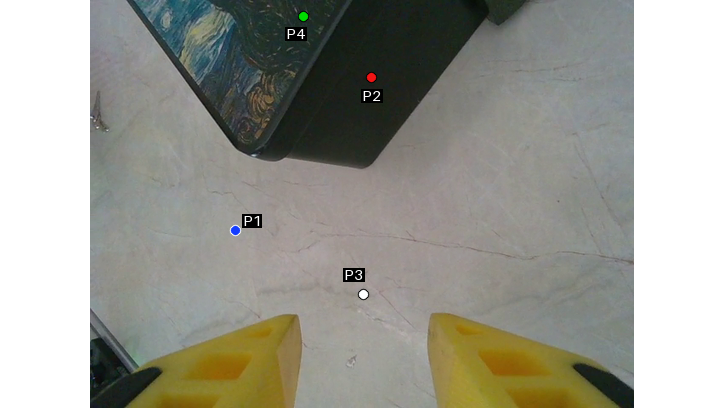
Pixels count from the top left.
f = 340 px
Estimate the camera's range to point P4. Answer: 4.7 inches
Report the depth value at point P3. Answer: 8.2 inches
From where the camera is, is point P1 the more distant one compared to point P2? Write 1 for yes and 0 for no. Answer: 1
